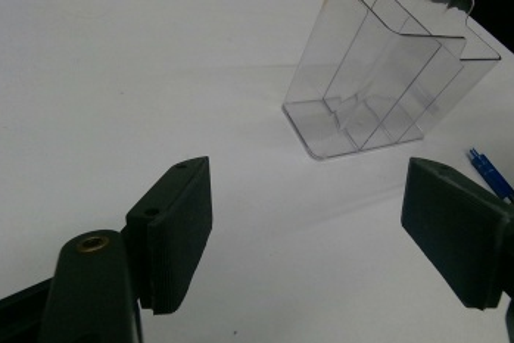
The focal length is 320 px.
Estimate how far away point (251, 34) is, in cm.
30.1
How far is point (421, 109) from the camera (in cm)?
23.4
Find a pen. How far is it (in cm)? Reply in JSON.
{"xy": [498, 184], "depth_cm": 27.4}
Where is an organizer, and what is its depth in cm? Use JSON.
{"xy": [385, 74], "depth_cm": 17.5}
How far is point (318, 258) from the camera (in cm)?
18.7
